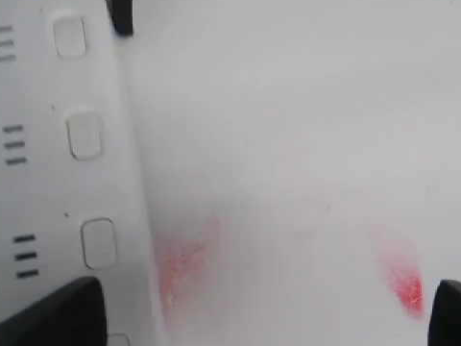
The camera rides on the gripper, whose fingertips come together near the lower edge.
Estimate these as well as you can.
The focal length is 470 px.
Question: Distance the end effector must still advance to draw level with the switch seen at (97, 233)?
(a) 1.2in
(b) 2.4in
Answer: (b)

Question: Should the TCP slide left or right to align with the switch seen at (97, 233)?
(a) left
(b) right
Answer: (a)

